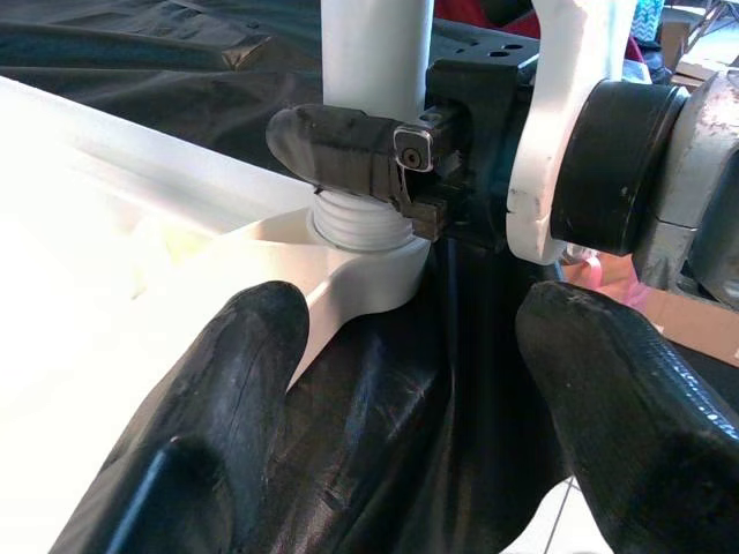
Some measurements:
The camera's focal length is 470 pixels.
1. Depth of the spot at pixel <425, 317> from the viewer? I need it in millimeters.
roughly 202 millimeters
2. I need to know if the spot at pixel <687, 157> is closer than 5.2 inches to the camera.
yes
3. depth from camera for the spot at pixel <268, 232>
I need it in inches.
roughly 7.1 inches
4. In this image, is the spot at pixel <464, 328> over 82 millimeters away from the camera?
yes
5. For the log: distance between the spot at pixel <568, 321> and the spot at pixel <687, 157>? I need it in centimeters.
roughly 4.4 centimeters
